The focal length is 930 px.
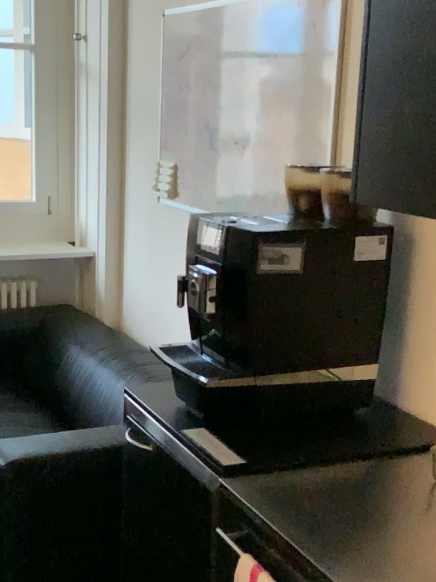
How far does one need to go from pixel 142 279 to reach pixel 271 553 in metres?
2.39

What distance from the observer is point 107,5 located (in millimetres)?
3925

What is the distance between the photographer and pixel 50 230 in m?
4.48

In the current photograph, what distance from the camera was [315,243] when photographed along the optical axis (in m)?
2.08

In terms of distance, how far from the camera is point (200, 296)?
2138mm

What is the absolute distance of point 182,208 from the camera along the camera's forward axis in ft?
11.3

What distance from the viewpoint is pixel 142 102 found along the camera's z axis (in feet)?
12.3

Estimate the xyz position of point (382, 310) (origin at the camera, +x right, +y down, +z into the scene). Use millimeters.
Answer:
(386, 45, 2227)

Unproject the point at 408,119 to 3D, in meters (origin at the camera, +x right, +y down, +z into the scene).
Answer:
(0.33, -0.30, 1.64)

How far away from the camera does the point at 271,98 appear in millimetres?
2718

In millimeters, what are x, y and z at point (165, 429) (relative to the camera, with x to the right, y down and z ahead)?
(-125, 328, 2203)

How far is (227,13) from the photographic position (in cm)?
299

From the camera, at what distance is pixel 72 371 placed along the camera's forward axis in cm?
346
